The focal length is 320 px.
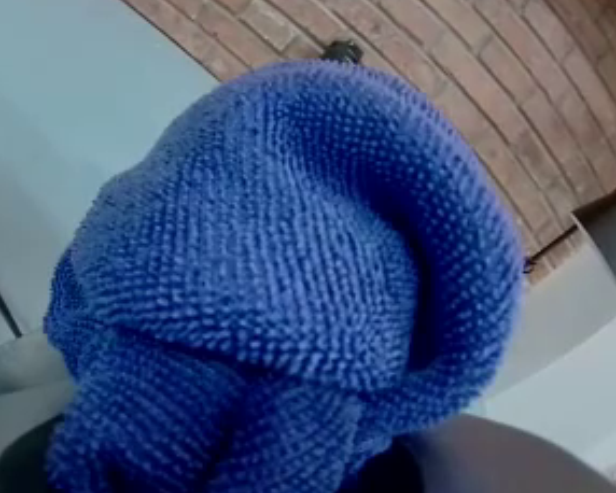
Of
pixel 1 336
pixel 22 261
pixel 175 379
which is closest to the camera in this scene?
pixel 175 379

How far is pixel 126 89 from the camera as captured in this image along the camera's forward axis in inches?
12.04

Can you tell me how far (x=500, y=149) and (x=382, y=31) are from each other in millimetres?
302

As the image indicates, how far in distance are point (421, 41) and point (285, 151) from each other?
0.58 m

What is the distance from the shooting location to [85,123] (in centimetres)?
22.5

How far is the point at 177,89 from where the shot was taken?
1.329 feet

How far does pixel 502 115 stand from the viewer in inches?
21.39

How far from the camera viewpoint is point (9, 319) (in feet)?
0.37

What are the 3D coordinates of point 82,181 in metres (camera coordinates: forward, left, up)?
(0.194, 0.160, 0.043)

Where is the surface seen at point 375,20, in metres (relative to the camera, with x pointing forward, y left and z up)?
(0.483, -0.134, 0.372)

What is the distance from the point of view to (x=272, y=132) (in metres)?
0.06

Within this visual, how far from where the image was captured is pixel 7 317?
112mm

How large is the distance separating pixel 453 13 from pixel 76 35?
0.59m

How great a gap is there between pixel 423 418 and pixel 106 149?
0.28 m

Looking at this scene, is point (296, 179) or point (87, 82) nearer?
point (296, 179)

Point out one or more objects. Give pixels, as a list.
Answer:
- cloth [274, 289]

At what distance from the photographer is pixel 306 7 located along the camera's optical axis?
0.48 metres
